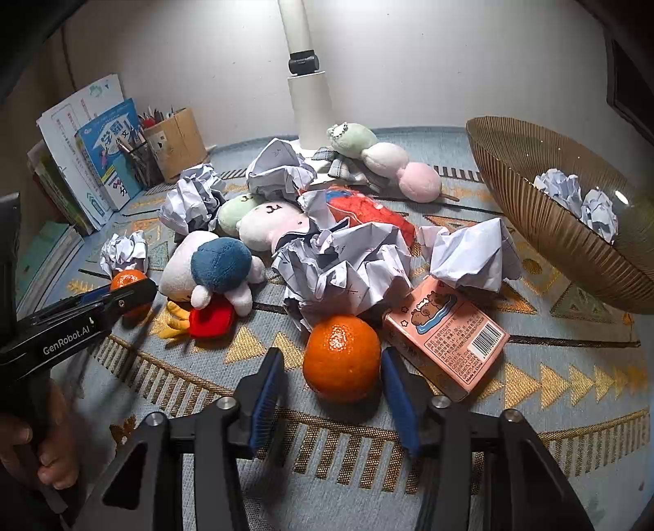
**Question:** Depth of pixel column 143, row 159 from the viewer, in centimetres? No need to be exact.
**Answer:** 34 cm.

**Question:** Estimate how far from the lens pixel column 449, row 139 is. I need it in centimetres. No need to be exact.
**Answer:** 27 cm.

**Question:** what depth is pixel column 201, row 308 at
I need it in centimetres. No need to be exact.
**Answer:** 14 cm.

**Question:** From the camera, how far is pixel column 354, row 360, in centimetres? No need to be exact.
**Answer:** 9 cm.

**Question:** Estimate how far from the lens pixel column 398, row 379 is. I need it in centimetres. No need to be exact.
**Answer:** 9 cm.

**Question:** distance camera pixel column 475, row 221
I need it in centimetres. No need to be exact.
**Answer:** 18 cm.

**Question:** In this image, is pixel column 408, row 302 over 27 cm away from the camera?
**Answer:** No.

